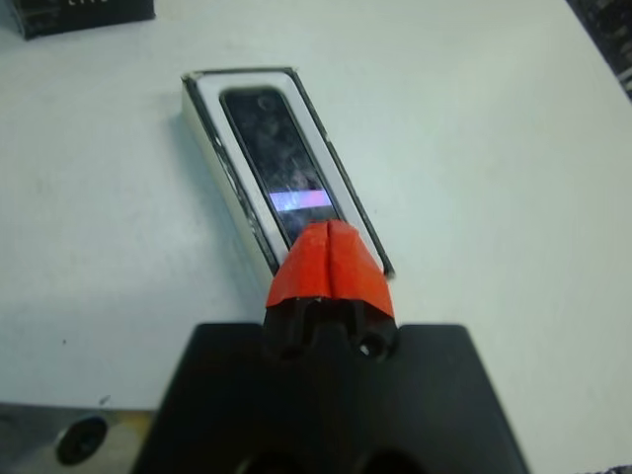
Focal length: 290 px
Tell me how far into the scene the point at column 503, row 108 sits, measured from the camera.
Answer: Approx. 23.8 centimetres
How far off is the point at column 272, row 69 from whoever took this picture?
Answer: Approx. 12.6 centimetres
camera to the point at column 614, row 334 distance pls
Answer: Approx. 21.2 centimetres
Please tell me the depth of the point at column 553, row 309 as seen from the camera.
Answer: Approx. 19.1 centimetres
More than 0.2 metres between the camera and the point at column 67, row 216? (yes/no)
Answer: No
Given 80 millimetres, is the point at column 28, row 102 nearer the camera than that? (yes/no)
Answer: No
